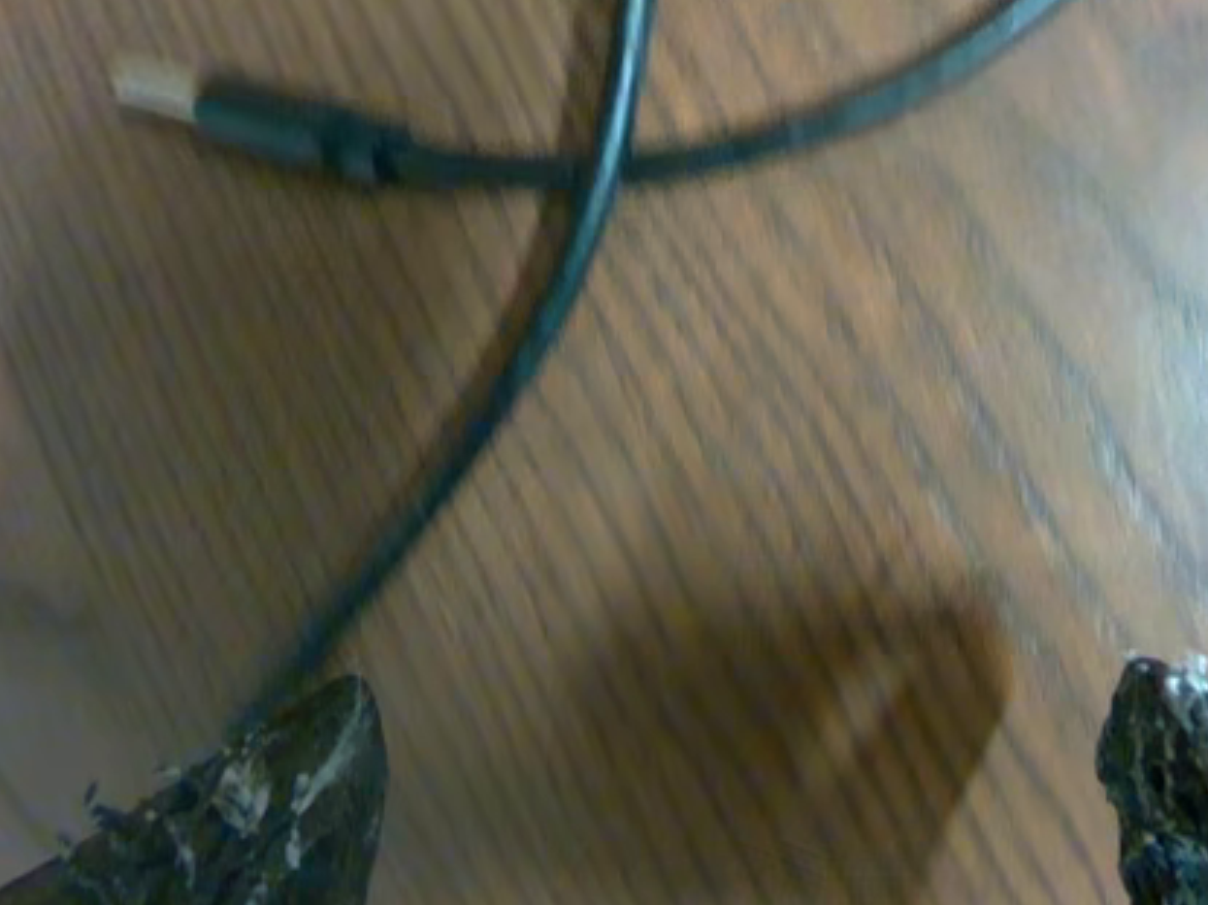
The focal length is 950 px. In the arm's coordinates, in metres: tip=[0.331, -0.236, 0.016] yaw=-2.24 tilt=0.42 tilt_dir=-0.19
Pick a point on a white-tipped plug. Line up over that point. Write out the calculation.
White-tipped plug: pixel (161, 88)
Going straight down, the gripper lands at: (771, 681)
Error right in the image ~ -0.087 m
Error up in the image ~ 0.080 m
Image right, in the arm's axes = (cos(yaw), sin(yaw)) = (cos(-2.24), sin(-2.24)) = (-0.620, -0.784)
Image up, in the arm's axes = (-sin(yaw), cos(yaw)) = (0.784, -0.620)
Move = error right * image right + error up * image up = -0.087 * (-0.620, -0.784) + 0.080 * (0.784, -0.620) = (0.117, 0.019) m
New position = tip + move = (0.331, -0.236) + (0.117, 0.019) = (0.448, -0.217) m
Distance to move = sqrt(0.117**2 + 0.019**2) = 0.119 m
Lined up already (within 0.02 m)? 0.119 >= 0.02, so no
